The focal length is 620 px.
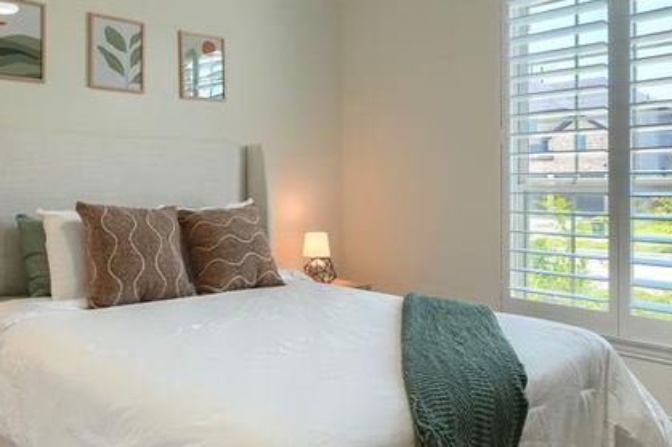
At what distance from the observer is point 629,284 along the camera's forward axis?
3.19 m

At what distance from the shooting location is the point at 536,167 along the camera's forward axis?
11.4ft

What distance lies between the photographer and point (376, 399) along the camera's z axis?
57.7 inches

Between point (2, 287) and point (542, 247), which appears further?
point (542, 247)

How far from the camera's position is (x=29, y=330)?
2045 mm

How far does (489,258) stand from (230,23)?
2.10 m

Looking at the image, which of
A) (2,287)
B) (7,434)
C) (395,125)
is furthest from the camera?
(395,125)

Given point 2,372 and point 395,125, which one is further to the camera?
point 395,125

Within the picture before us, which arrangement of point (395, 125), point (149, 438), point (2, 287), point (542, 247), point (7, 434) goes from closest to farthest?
point (149, 438) < point (7, 434) < point (2, 287) < point (542, 247) < point (395, 125)

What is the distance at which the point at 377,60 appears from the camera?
13.9 feet

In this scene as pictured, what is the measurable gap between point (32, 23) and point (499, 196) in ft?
8.69

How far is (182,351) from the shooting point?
1.77 m

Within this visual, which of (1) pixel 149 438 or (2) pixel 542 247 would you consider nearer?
(1) pixel 149 438

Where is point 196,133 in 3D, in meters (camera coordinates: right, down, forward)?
(-0.84, -0.54, 3.59)

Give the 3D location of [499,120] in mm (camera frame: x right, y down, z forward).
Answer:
(901, -590, 3593)

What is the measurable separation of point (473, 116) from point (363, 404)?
2.61 m

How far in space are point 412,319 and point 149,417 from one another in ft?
3.20

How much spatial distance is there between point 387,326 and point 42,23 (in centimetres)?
223

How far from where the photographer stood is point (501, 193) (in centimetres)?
362

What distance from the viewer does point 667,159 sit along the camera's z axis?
3.01 m

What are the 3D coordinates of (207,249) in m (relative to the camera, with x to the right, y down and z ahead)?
(-0.59, 0.11, 2.77)

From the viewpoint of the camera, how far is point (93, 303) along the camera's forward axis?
93.5 inches

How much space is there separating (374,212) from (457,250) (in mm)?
704
